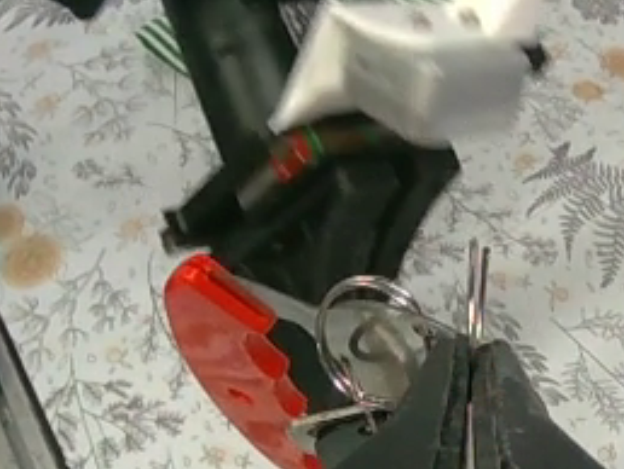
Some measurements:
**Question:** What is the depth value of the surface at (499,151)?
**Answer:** 65.4 centimeters

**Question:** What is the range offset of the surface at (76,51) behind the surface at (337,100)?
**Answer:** 47.3 centimeters

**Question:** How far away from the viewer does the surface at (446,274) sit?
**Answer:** 60.6 centimeters

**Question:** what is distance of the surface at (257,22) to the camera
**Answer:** 33.4 centimeters

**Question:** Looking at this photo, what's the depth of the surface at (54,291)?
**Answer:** 64.2 centimeters

